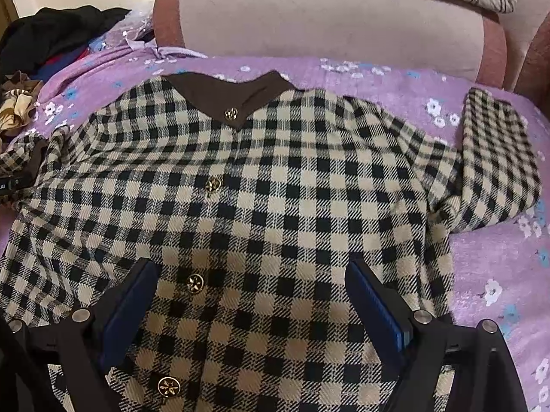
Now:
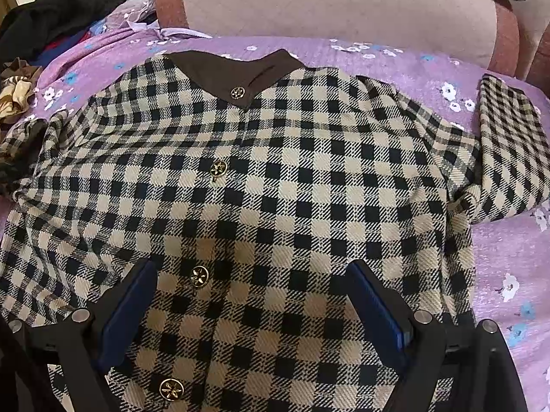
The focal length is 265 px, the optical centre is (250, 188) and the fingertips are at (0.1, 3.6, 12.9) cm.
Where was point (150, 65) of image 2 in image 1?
[148, 86]
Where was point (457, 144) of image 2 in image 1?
[439, 158]
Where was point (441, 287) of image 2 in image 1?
[420, 291]
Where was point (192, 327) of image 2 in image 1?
[188, 329]
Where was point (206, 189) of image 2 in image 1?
[201, 204]
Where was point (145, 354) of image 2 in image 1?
[144, 355]
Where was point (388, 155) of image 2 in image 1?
[371, 171]
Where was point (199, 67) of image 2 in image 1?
[195, 89]
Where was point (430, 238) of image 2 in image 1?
[409, 247]
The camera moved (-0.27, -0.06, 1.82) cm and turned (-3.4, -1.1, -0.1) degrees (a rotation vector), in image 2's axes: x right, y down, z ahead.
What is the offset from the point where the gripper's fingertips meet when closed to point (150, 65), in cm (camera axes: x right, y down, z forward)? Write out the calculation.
Same point in image 1: (148, 86)
Lens distortion: too large to triangulate
Depth ≈ 26.2 cm
Right of the camera ≈ -11.4 cm
Down from the camera ≈ -13.9 cm
Offset = (right, down, depth) − fingertips = (-11.4, -13.9, 26.2) − (0.1, 3.6, 12.9) = (-11.5, -17.5, 13.3) cm
Between the fingers? no
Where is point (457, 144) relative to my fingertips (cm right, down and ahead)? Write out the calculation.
Same point in image 1: (439, 158)
Lens distortion: too large to triangulate
Depth ≈ 19.6 cm
Right of the camera ≈ 20.0 cm
Down from the camera ≈ -4.2 cm
Offset = (right, down, depth) − fingertips = (20.0, -4.2, 19.6) − (0.1, 3.6, 12.9) = (19.9, -7.8, 6.7) cm
Between the fingers? no
